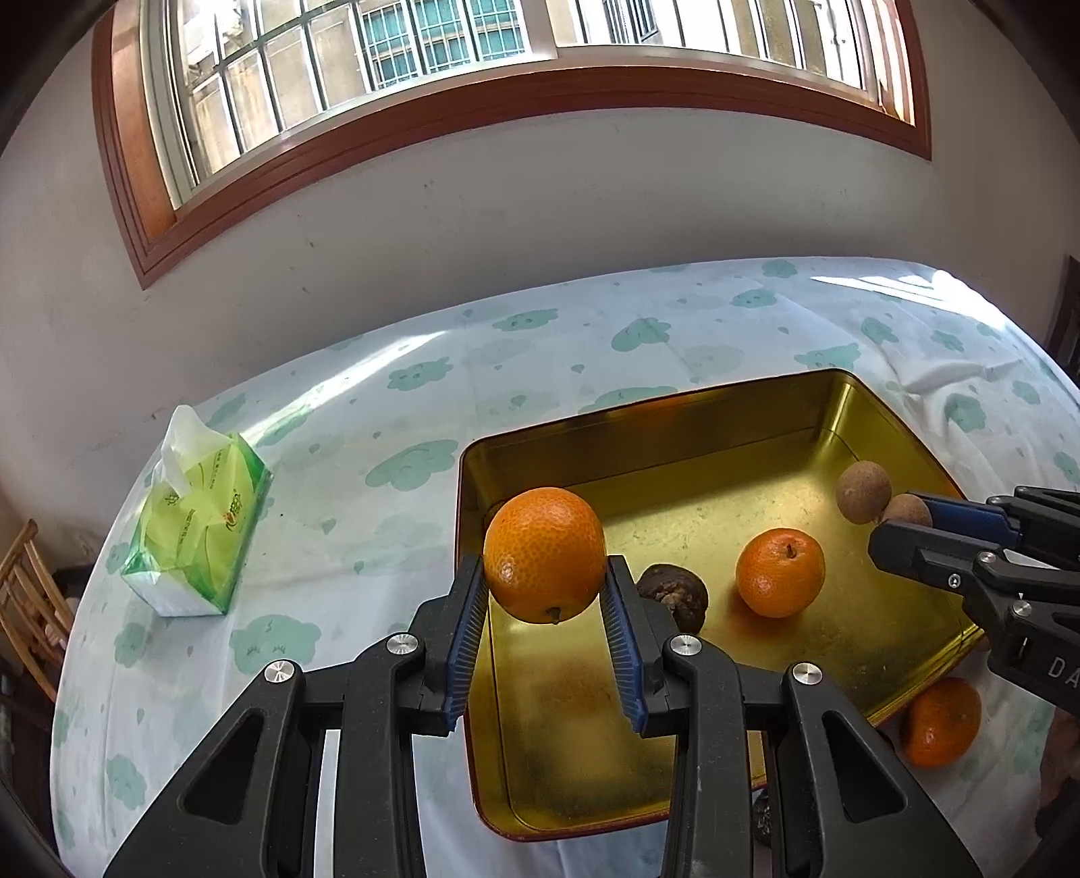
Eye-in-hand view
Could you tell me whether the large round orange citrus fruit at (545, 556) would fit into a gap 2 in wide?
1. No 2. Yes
2.
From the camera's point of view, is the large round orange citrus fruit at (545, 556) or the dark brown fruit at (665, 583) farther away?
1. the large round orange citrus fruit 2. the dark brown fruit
2.
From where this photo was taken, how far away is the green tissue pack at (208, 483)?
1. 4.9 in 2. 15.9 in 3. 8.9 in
3.
